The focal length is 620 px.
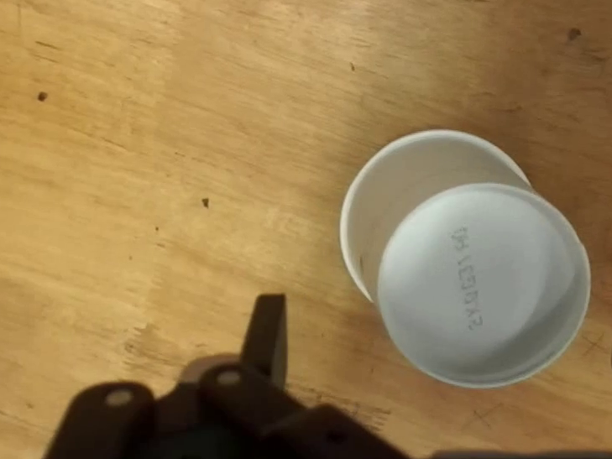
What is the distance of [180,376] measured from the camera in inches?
12.42

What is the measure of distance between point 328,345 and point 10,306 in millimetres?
163

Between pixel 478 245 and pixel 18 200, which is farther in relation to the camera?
pixel 18 200

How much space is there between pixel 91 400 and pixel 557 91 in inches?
9.65

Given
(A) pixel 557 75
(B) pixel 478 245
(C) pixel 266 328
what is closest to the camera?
(C) pixel 266 328

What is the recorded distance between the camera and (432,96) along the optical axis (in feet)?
0.93

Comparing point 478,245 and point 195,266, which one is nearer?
point 478,245

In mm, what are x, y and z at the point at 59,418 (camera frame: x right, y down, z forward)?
(-128, 98, 327)

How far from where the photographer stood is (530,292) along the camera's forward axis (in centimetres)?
18.7

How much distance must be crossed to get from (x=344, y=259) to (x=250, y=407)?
193mm

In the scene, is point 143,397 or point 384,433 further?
point 384,433

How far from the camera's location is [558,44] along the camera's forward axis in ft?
0.90

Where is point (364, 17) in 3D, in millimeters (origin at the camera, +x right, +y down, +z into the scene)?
(27, -97, 281)

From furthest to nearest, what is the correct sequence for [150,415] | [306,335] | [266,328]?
[306,335] → [266,328] → [150,415]

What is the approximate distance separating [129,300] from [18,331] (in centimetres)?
6.1

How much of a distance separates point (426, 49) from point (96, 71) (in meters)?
0.15

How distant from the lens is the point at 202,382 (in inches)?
4.49

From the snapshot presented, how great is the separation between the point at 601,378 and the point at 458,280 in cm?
15.5

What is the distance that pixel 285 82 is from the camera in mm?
289

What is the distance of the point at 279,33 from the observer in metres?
0.29

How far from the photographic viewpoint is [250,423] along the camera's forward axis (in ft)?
0.33

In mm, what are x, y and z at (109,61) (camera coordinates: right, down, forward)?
(-92, -79, 297)

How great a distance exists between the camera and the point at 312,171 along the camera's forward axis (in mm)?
294
